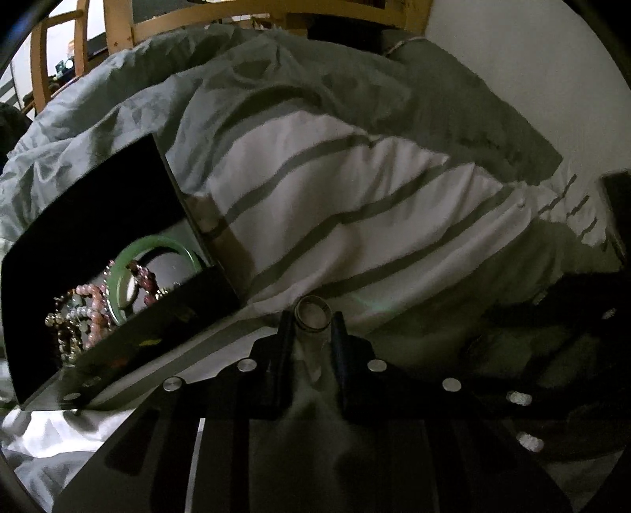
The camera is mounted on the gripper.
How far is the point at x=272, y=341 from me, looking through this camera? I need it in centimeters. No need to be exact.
10 centimeters
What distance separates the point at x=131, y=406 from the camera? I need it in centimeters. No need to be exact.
10 centimeters
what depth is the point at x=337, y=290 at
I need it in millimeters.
153 millimeters
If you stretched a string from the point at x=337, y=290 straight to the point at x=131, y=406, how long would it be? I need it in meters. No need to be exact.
0.15 meters
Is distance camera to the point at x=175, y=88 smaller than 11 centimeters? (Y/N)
N
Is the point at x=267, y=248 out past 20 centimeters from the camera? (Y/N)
N
